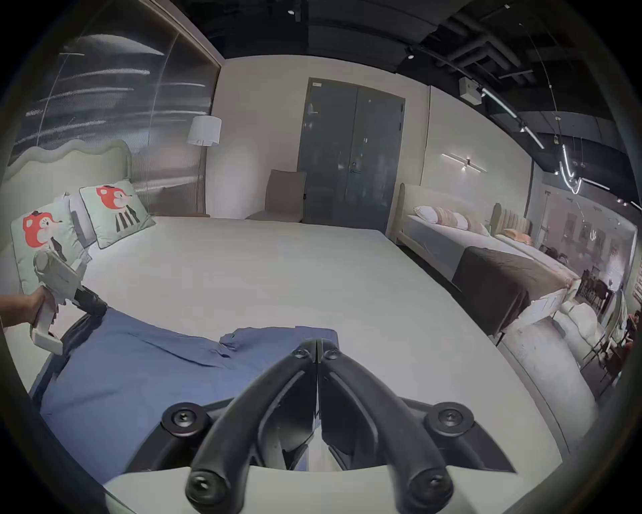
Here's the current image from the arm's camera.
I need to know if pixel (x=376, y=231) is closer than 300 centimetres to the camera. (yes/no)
yes

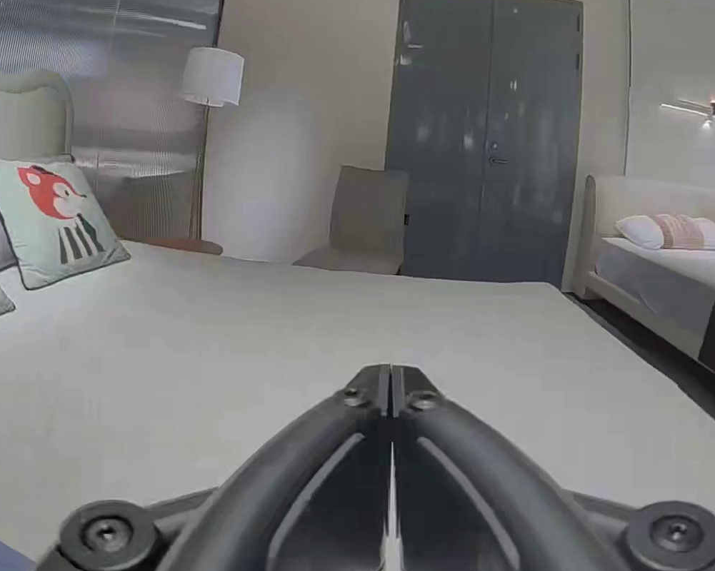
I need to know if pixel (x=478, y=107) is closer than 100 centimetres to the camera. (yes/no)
no

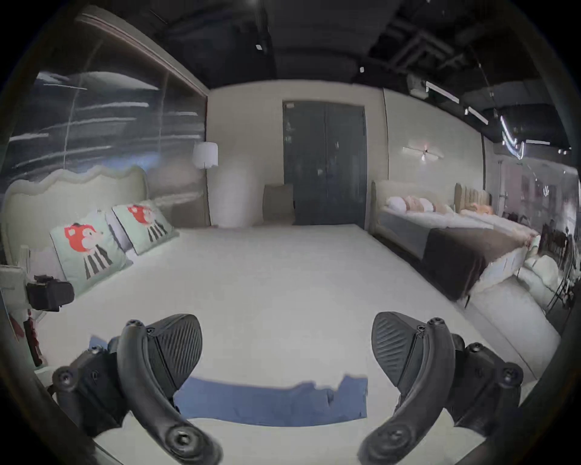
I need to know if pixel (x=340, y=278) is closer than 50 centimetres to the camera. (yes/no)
no

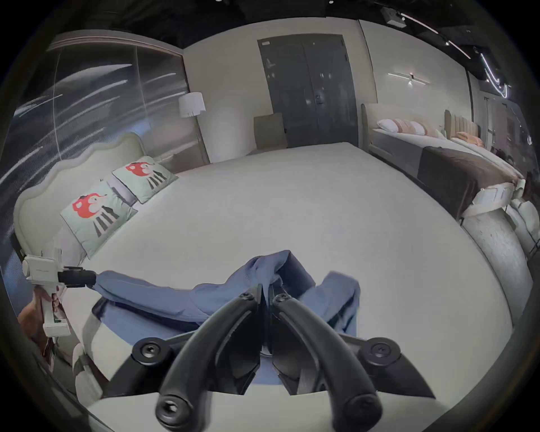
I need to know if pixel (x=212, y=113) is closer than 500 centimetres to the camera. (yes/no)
yes

